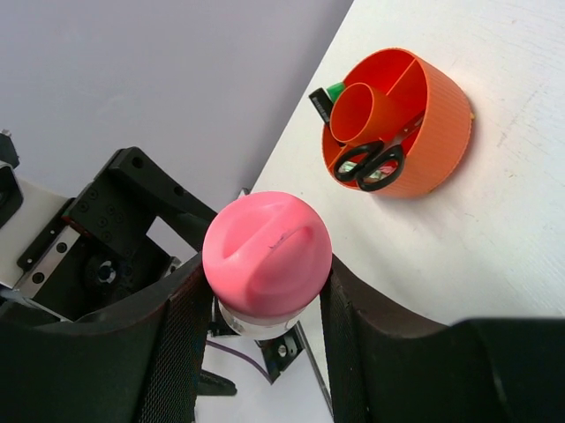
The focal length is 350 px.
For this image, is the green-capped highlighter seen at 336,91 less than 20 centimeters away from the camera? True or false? False
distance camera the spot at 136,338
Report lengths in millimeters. About 68 millimeters from the camera.
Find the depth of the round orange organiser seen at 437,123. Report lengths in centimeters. I'd estimate 31.2 centimeters.
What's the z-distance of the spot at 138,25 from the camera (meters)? Estimated at 0.530 meters.
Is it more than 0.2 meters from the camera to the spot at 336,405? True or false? False
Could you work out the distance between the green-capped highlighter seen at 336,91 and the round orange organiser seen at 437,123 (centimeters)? About 12.7 centimeters.
